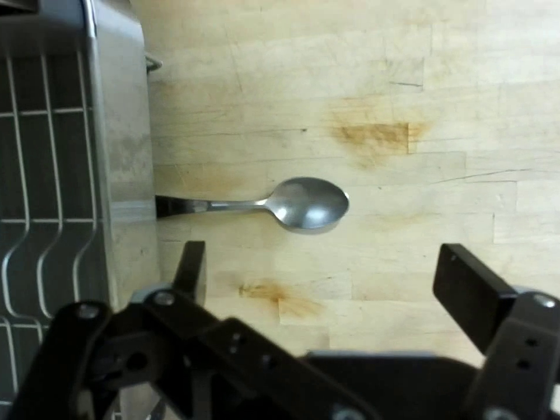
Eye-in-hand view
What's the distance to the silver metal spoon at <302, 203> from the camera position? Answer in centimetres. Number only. 34.9
